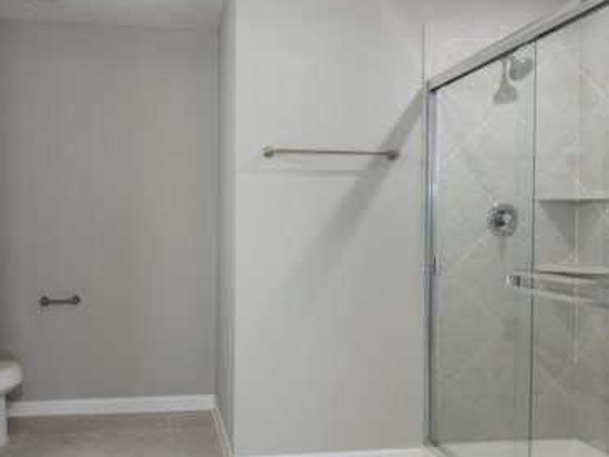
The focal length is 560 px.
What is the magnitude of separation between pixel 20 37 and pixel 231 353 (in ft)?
7.87

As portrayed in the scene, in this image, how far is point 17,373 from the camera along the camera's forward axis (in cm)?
295

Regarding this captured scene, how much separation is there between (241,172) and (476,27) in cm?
141

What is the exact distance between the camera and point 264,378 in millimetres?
2692

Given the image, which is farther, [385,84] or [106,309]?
[106,309]

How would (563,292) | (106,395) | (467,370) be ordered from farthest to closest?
(106,395), (467,370), (563,292)

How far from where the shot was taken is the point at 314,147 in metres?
2.76

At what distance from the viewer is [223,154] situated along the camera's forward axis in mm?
3274

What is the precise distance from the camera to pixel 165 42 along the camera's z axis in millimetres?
3626

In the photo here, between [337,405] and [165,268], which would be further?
[165,268]

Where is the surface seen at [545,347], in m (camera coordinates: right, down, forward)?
(1.01, 0.51, 2.48)

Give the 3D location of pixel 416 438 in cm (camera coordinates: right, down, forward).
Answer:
(56, 106, 288)

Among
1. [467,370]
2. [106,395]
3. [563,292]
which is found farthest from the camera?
[106,395]

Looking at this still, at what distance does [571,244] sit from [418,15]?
1342 millimetres

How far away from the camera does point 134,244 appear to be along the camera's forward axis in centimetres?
357

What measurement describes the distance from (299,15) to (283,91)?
1.25ft

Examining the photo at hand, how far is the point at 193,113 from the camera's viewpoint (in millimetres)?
3672

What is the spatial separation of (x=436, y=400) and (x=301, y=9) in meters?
2.04

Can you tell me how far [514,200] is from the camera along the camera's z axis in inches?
97.6

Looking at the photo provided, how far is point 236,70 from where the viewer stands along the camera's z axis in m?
2.68

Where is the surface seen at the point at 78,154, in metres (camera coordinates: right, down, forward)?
(-1.46, -0.48, 3.49)

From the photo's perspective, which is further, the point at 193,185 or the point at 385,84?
the point at 193,185

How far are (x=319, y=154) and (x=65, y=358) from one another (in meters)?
2.12
